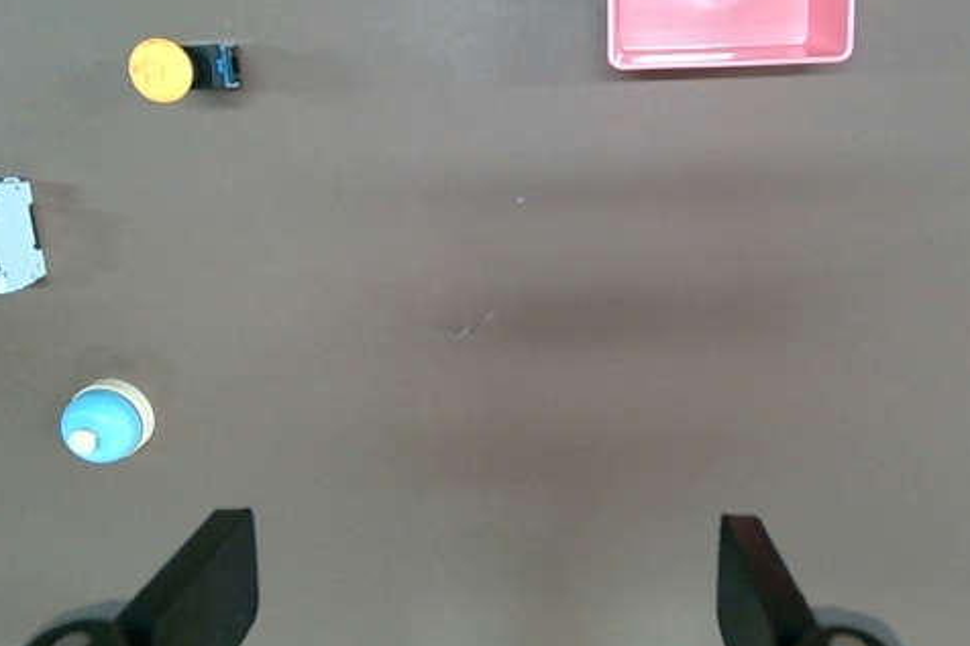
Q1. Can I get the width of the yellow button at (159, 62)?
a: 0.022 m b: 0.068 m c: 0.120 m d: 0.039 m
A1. d

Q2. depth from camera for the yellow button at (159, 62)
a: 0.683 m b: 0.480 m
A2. b

